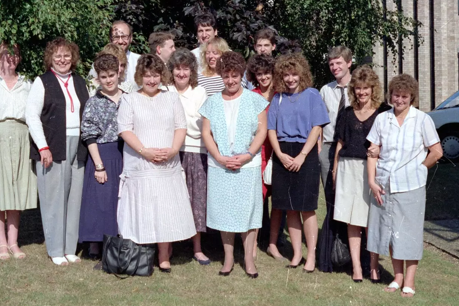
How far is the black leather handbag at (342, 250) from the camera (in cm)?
557.0
